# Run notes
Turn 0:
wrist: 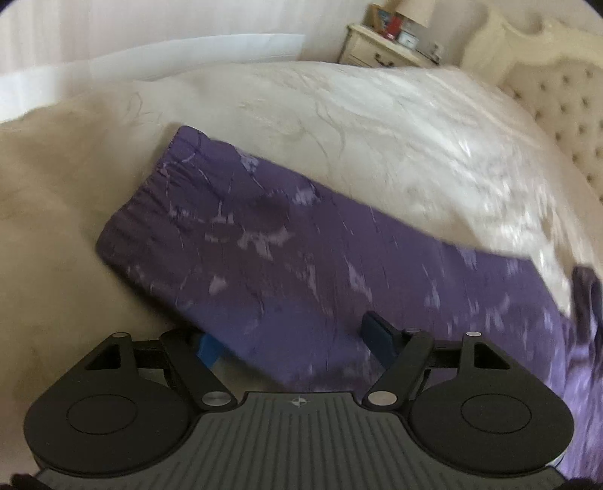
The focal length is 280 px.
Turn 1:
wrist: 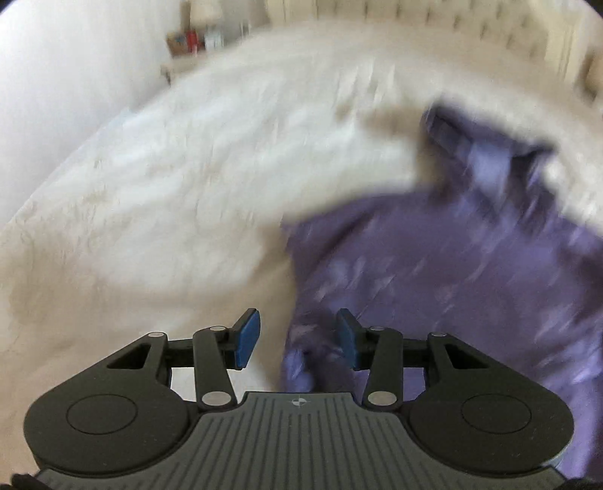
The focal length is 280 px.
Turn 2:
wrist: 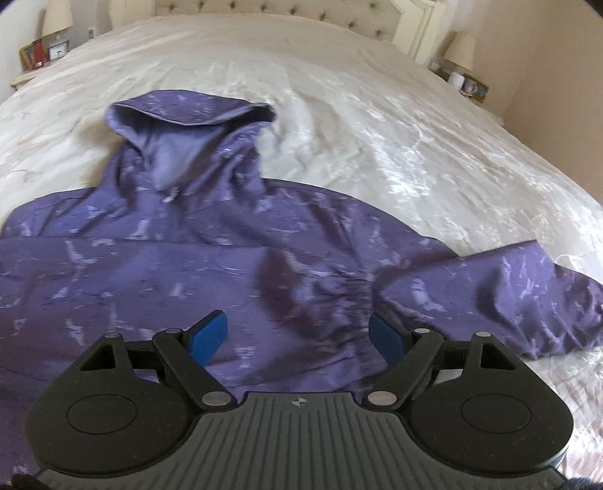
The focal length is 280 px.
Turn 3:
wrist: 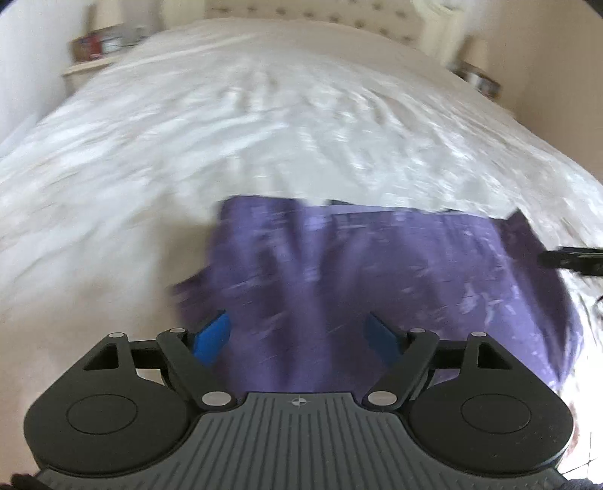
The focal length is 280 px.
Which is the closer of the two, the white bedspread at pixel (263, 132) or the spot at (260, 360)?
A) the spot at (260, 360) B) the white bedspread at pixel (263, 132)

A) the spot at (260, 360)

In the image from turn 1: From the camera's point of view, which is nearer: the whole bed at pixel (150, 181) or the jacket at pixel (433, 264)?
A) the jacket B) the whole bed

A) the jacket

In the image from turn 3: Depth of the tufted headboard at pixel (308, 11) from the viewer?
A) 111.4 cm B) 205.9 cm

A) 111.4 cm

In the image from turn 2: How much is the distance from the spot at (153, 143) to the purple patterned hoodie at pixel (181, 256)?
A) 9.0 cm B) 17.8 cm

B) 17.8 cm

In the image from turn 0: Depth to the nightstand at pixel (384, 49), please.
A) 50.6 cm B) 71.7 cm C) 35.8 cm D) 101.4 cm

D) 101.4 cm

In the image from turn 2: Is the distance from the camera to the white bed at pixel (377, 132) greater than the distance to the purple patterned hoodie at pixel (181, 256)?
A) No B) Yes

B) Yes

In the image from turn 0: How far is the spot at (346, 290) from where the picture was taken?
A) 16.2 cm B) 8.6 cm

A) 16.2 cm

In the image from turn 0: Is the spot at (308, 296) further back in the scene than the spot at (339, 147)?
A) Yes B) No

B) No

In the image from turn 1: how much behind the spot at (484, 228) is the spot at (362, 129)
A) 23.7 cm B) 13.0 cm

B) 13.0 cm

